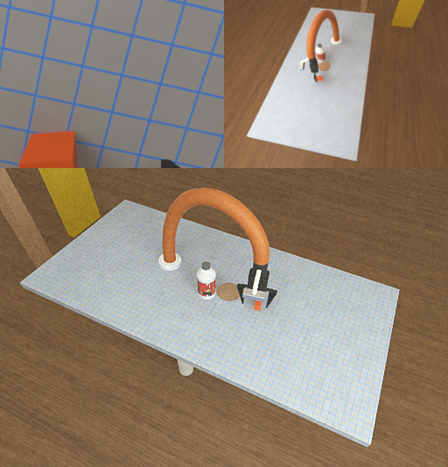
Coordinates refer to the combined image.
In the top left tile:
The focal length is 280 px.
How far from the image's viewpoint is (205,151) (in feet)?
0.505

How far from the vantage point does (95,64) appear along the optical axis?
0.137 m

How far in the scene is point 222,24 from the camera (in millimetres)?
138

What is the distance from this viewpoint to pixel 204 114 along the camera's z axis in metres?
0.149

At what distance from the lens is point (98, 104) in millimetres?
142

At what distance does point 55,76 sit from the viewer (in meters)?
0.136
